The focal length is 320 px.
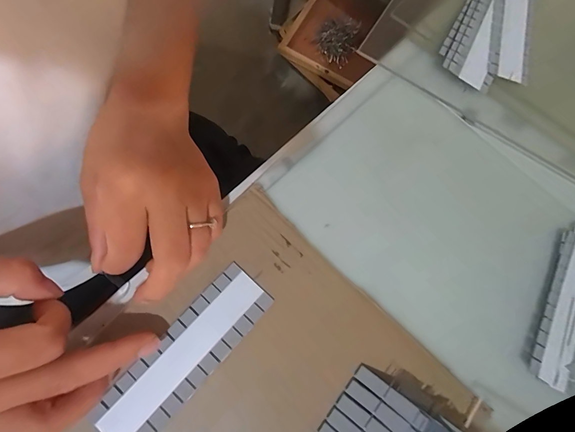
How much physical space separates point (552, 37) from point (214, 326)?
0.541 meters

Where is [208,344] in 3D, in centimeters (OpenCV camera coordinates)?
(-5.2, 8.4, 20.8)

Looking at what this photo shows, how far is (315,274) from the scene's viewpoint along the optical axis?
23.4 centimetres

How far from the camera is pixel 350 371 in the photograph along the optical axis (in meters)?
0.221

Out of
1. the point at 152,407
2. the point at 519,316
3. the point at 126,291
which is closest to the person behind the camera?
the point at 152,407

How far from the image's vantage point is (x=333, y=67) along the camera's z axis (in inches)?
39.13

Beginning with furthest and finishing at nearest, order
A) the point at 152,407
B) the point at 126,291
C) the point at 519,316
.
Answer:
1. the point at 519,316
2. the point at 126,291
3. the point at 152,407

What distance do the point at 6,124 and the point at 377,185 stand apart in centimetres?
25.6

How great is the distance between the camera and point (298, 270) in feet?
0.764

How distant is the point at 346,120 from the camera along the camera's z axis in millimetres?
280

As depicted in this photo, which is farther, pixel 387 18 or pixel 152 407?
pixel 387 18

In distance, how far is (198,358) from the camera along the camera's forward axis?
0.671 ft

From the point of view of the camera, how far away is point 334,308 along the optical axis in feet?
0.752

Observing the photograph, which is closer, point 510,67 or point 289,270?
point 289,270

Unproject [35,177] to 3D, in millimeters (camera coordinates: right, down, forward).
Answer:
(-166, -26, 199)

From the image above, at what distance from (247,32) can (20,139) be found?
120.1 cm

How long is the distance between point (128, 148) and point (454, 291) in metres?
0.272

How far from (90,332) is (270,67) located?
1202 millimetres

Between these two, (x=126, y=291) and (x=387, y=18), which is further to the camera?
(x=387, y=18)

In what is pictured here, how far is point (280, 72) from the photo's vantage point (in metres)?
1.219

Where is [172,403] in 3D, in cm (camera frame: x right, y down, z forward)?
(-7.2, 11.6, 19.5)

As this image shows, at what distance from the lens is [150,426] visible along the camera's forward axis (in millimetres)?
190

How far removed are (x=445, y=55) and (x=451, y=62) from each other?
1.3 centimetres
